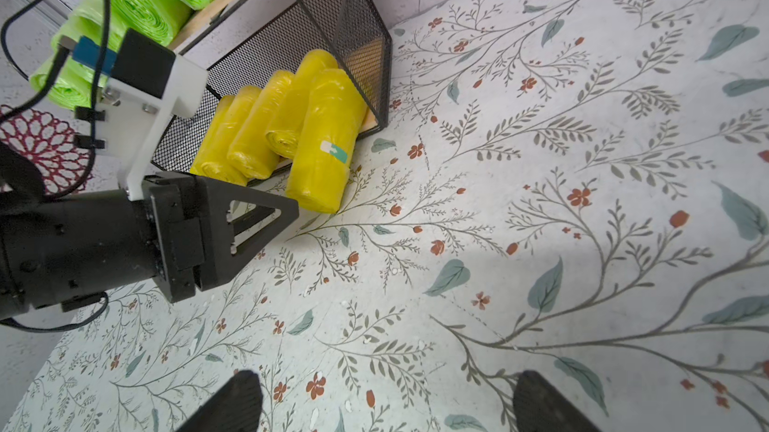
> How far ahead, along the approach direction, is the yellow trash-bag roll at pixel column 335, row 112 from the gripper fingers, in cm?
25.3 cm.
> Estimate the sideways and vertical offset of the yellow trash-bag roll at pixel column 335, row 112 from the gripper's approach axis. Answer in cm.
You'd move 5.2 cm to the left and 3.5 cm up.
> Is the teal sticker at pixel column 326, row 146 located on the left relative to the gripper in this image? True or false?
True
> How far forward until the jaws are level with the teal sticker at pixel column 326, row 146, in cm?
It's 22.8 cm.
